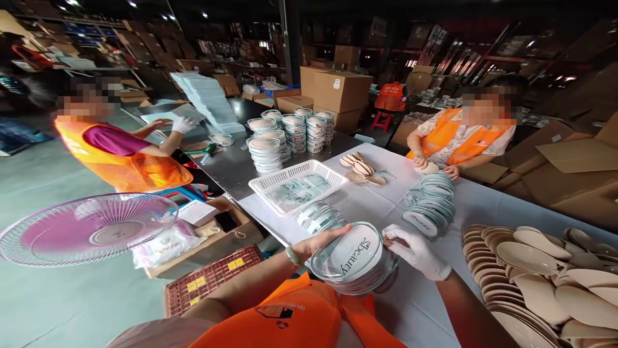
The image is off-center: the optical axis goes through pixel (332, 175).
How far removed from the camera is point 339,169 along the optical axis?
1.016 metres

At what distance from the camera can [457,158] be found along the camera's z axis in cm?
101.7

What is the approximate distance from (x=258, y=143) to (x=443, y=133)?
1.119 meters

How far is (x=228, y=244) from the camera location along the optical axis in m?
1.104

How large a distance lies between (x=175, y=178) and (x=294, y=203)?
1153mm

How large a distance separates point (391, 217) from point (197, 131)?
1.958m

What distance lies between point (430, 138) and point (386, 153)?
34.5cm

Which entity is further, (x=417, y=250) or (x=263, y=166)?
(x=263, y=166)

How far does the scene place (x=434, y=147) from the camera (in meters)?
1.054

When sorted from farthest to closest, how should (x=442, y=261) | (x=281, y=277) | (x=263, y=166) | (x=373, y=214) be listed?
(x=263, y=166)
(x=373, y=214)
(x=281, y=277)
(x=442, y=261)

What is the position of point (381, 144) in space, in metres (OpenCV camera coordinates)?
(0.927, -0.776, 2.882)

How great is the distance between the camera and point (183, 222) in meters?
0.913

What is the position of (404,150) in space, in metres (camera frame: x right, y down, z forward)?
(1.155, -0.526, 2.455)

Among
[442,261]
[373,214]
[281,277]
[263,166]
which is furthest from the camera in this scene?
[263,166]

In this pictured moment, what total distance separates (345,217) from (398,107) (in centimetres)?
285.1

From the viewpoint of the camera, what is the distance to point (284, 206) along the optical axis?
0.761 metres

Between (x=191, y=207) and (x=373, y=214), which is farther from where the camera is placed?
(x=191, y=207)

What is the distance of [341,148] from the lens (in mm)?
1519

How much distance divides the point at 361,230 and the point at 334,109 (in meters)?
2.430

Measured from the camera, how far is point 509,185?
6.346 feet

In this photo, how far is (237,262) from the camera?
0.755 m

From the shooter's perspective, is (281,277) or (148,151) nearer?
(281,277)

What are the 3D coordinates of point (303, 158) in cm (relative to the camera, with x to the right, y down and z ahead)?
(-23.5, -19.3, 129.3)
